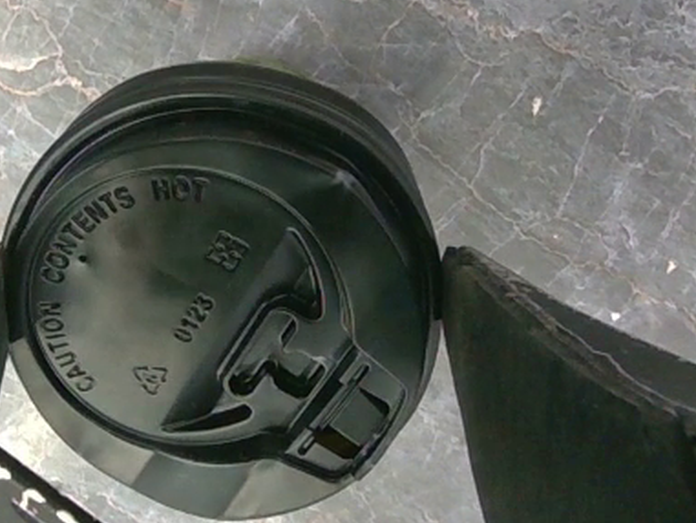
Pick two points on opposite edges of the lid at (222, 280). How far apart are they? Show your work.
True size: about 8.9 cm
Edges: (222, 63), (222, 520)
Size in the image = 520 - 63 = 457 px
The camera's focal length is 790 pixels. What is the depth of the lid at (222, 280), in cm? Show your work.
Distance from the camera = focal length * true size / size in the image = 790 * 8.9 / 457 = 15.4 cm
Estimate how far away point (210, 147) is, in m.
0.135
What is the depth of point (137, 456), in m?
0.152
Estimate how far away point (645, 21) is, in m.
0.236
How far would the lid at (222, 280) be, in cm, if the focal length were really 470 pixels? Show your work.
Distance from the camera = focal length * true size / size in the image = 470 * 8.9 / 457 = 9.2 cm
